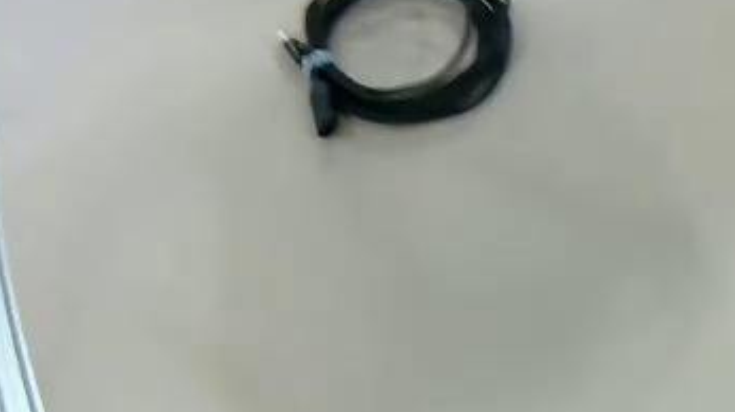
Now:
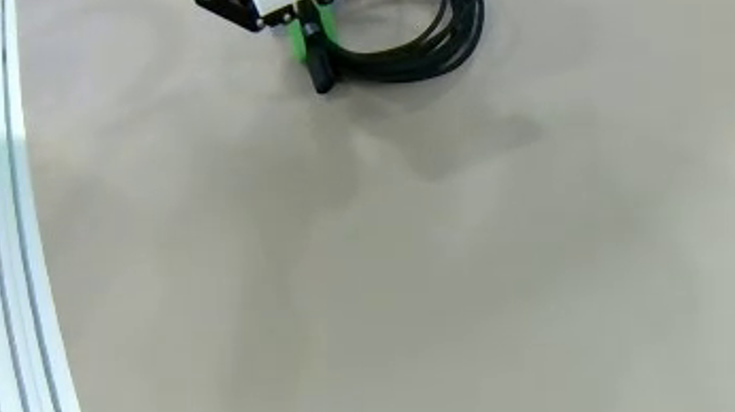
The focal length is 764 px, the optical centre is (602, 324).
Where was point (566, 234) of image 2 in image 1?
[593, 304]
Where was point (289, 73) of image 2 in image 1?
[283, 108]
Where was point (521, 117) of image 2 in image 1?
[542, 163]
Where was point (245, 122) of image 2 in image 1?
[235, 167]
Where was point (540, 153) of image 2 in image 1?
[564, 207]
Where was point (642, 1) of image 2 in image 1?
[672, 20]
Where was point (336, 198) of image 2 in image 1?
[340, 262]
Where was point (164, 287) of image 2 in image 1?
[156, 365]
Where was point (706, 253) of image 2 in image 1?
out of view
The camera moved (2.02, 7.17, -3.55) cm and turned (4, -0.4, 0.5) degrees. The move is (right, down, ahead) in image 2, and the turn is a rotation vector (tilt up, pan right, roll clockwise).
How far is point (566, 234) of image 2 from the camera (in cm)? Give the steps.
Same point in image 1: (593, 304)
Lens distortion: small
With the camera's turn undone = (593, 304) rotated by (-4, 0.4, -0.5) degrees = (598, 357)
Parallax in y = 357 - 234 = 123 px
Pixels from centre = 357 - 324 = 33 px
Depth = (focal length · move down - pixels from centre · move ahead) / parallax = (764 · 7.17 - 33 · (-3.55)) / 123 = (5477.88 - (-117.15)) / 123 = 5595.03 / 123 = 45.5 cm
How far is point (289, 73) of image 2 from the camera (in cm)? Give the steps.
Same point in image 1: (283, 108)
Lens distortion: too large to triangulate
Depth ≈ 47.9 cm
